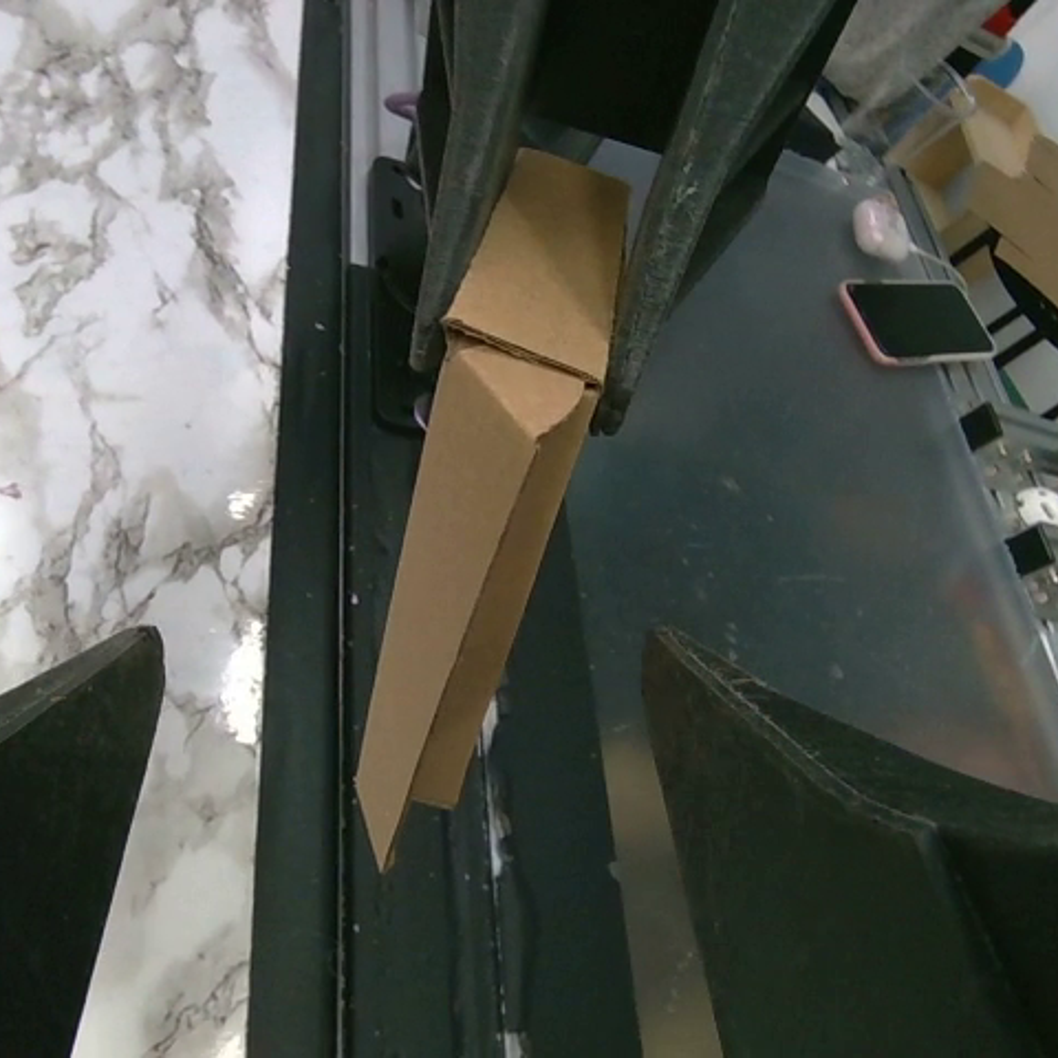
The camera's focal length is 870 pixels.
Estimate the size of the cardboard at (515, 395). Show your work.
Physical span ≈ 12.9 cm
Edges: (434, 803), (562, 161)
Apparent span = √((562 − 434)² + (803 − 161)²) = 655 px
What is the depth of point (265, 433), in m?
0.413
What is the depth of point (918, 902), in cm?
6.6
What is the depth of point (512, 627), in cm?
14.4
